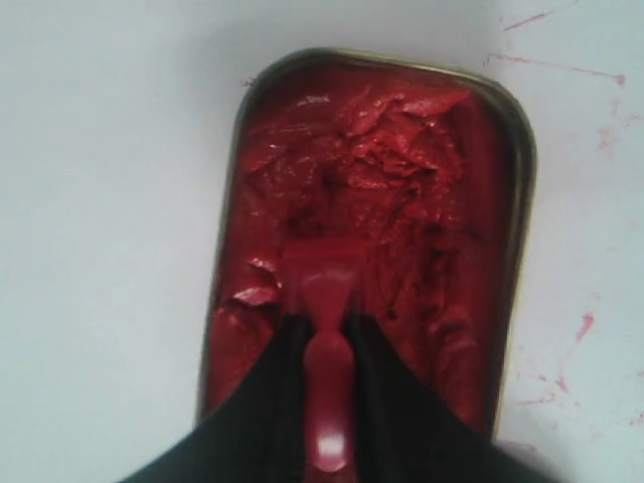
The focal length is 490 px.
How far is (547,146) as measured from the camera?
15.3 cm

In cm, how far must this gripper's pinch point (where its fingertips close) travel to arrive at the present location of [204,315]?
8.3

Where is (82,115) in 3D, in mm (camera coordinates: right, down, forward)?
(-89, -39, 186)

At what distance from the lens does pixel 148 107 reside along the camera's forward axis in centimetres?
17.9

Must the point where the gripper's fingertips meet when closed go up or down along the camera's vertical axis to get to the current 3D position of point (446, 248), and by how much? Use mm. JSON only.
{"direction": "up", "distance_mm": 25}

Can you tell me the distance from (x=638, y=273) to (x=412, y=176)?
0.09 meters

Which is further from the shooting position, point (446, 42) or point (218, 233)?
point (218, 233)

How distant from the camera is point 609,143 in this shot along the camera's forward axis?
14.9cm

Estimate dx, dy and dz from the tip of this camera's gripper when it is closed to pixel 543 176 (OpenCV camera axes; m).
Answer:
(0.068, -0.045, 0.036)

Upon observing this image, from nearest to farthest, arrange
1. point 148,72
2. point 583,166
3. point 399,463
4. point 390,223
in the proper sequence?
point 399,463 < point 390,223 < point 583,166 < point 148,72

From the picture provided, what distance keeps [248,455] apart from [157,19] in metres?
0.16

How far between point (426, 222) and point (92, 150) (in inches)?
5.30

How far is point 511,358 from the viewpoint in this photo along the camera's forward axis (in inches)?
6.58

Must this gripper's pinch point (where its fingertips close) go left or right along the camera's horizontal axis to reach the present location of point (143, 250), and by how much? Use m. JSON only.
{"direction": "left", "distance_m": 0.069}

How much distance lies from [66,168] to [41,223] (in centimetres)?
2.6

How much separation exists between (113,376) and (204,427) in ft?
0.50

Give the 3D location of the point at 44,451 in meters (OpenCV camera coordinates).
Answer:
(-0.122, 0.103, 0.221)

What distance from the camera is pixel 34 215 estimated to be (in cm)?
19.9

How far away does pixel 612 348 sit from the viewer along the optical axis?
159 mm

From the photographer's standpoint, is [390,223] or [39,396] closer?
[390,223]

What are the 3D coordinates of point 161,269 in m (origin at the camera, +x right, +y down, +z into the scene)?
(-0.061, 0.019, 0.189)

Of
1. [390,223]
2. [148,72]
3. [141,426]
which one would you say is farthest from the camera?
[141,426]

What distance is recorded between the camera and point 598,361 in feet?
0.53

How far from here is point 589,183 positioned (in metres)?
0.15

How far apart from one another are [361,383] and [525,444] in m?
0.11

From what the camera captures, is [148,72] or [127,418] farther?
[127,418]

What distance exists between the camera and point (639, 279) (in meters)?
0.15
